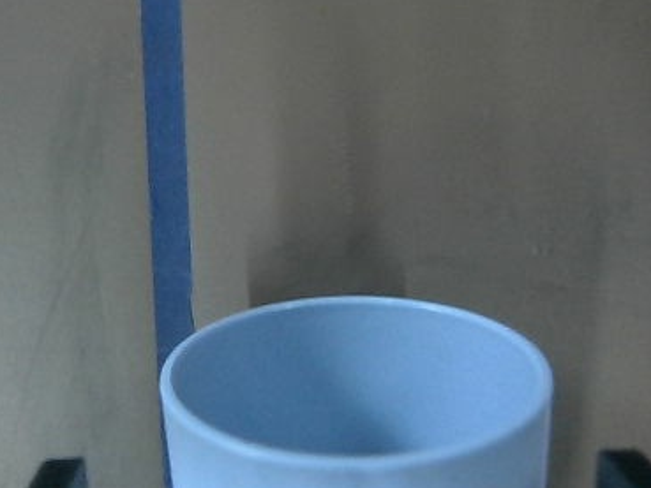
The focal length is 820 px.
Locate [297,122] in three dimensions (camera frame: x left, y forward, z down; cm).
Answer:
(0.7, 20.1, -3.0)

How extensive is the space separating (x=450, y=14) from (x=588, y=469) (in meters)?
0.122

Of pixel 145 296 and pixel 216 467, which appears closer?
pixel 216 467

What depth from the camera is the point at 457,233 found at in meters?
0.208

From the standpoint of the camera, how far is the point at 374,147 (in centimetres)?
20.3

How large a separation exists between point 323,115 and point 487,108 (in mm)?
40

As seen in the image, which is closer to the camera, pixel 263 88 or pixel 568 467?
pixel 263 88

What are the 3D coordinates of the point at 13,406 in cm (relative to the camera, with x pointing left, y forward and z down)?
(8.1, 21.2, 4.2)

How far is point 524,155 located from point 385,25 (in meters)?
0.047

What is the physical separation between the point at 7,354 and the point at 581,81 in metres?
0.160

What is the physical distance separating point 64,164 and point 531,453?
0.126m

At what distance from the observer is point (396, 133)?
0.666ft

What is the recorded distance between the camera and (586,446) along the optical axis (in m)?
0.219

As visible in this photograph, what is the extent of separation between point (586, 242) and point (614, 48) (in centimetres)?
4.8

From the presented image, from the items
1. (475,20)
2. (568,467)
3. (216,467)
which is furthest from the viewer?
(568,467)

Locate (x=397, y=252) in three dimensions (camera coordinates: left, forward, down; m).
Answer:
(-0.018, 0.208, 0.002)

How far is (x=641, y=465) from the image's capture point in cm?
14.3

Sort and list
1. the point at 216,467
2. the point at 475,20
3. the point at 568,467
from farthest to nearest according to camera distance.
the point at 568,467, the point at 475,20, the point at 216,467

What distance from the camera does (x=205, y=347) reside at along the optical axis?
189 millimetres

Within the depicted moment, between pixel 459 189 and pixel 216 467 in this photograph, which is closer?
pixel 216 467

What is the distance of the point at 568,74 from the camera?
202 mm

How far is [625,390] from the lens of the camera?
217mm

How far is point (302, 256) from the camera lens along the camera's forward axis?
208mm
